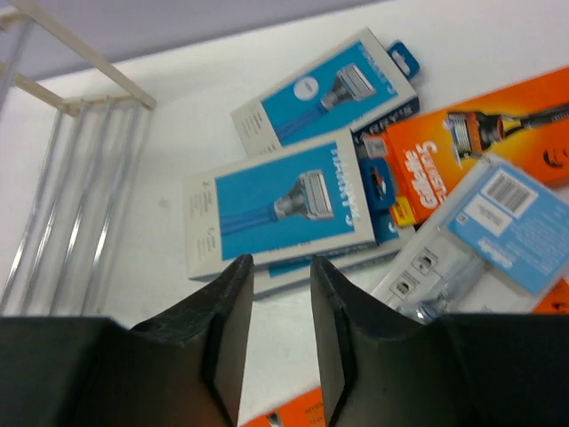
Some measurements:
From where the picture was taken, the boxes at <280, 200> is about 13.3 in away.
Seen from the camera, the card at <498, 227> lies at a depth of 10.5 in.
The distance separating the boxes at <280, 200> and pixel <28, 155> is roughly 21.9 in.
